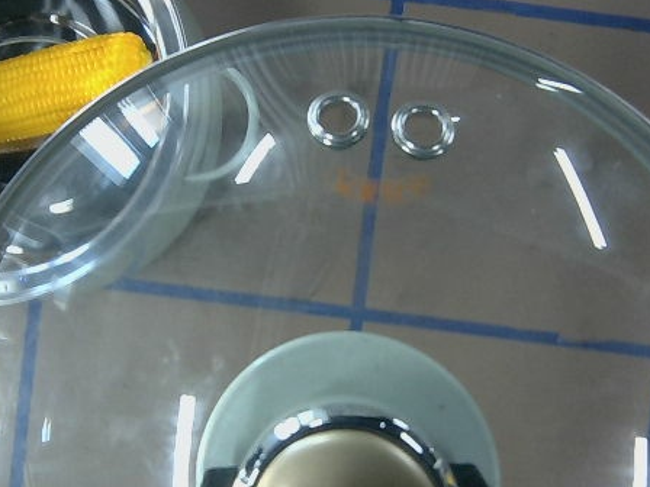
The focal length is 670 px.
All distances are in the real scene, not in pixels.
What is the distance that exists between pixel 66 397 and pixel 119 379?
17mm

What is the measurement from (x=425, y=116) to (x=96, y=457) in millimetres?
150

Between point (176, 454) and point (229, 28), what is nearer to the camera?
point (176, 454)

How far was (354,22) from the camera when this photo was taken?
203 millimetres

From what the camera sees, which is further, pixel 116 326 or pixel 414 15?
pixel 414 15

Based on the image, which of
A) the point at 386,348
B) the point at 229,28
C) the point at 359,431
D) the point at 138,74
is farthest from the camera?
the point at 229,28

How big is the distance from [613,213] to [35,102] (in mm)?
347

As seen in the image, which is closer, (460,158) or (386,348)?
(386,348)

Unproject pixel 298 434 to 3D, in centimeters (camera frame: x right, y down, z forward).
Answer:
(-0.6, 3.9, 13.7)

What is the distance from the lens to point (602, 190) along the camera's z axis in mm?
216

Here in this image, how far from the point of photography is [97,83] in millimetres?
410

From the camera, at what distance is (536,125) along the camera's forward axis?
0.699 feet

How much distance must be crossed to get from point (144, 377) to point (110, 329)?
0.019m

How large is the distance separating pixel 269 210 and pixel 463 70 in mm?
76

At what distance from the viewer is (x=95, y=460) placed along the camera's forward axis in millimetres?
208

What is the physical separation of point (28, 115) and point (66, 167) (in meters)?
0.249

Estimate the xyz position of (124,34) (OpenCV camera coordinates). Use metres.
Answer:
(-0.124, -0.130, 0.411)

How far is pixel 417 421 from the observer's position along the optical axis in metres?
0.159

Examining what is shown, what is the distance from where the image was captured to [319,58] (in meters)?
0.208

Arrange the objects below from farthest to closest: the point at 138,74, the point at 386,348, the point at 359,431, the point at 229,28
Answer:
1. the point at 229,28
2. the point at 138,74
3. the point at 386,348
4. the point at 359,431

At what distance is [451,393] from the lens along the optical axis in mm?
162

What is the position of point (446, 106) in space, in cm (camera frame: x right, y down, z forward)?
(3.8, -4.3, 21.4)

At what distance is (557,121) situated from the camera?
211mm
